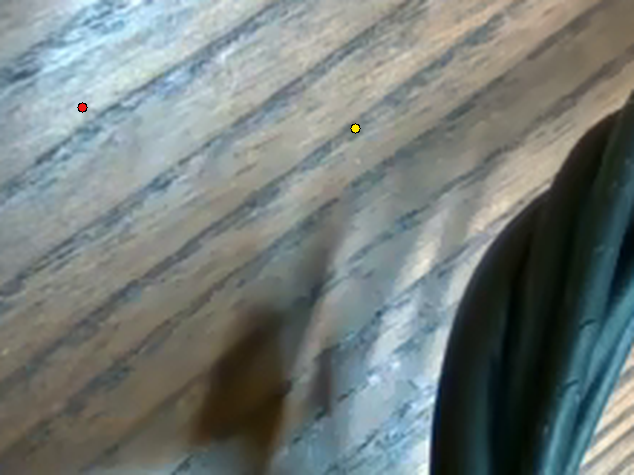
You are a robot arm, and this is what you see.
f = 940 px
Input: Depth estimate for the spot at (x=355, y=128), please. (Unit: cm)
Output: Depth: 10.1 cm.
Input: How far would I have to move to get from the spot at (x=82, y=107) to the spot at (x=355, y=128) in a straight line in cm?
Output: 2.8 cm or so.
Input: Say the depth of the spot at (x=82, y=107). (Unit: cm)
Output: That's 8.9 cm.
